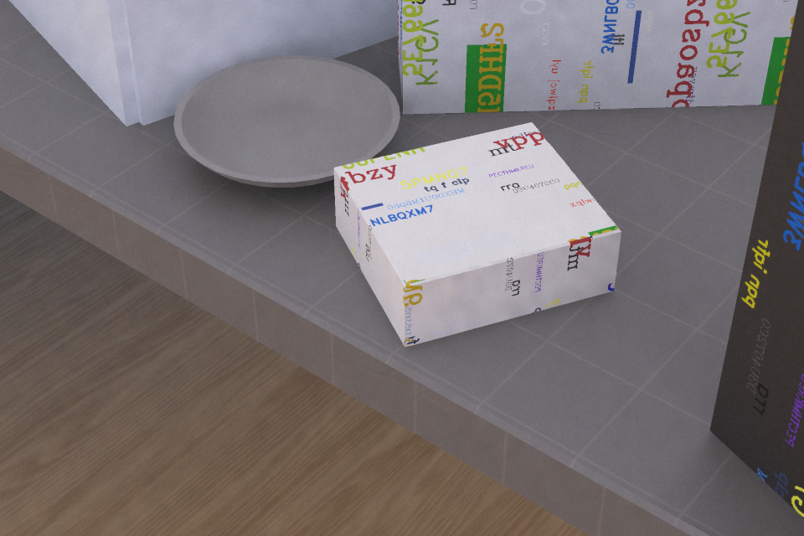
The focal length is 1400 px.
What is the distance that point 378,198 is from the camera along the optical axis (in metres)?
0.497

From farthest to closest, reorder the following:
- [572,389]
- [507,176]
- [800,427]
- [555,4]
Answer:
[555,4] > [507,176] > [572,389] > [800,427]

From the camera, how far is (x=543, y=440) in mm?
448

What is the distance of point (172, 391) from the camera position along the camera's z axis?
52.03 inches

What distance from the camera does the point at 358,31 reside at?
623 mm

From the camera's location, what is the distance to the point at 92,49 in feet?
1.914

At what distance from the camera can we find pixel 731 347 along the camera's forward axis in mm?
424

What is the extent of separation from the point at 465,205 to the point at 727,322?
101mm

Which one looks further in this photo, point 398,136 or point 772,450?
point 398,136

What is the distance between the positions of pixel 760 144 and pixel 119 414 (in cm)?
85.5

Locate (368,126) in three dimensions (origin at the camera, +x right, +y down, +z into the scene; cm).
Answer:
(-1.4, -5.8, 57.1)

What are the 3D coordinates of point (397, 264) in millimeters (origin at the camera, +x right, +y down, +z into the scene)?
(-2, -1, 470)

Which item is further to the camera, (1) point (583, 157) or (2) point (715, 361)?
(1) point (583, 157)

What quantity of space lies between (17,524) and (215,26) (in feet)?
2.443

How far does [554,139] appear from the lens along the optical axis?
0.576 m

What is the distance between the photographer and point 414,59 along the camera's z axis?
1.874 feet

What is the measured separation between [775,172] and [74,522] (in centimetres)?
94.0
